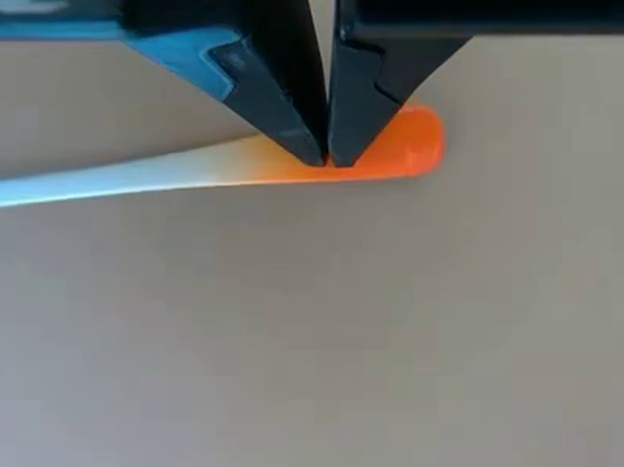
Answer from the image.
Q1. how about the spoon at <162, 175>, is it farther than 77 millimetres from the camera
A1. Yes

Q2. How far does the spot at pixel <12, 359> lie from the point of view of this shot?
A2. ~109 millimetres

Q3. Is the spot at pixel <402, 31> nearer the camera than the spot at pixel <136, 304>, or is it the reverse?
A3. The spot at pixel <402, 31>

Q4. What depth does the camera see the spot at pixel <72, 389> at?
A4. ~112 millimetres

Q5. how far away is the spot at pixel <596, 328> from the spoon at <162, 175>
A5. ~125 millimetres

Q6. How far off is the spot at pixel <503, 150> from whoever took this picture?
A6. ~130 millimetres

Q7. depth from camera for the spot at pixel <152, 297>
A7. ~114 millimetres

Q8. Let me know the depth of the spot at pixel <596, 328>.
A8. ~140 millimetres

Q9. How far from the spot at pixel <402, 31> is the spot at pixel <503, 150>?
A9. ~104 millimetres

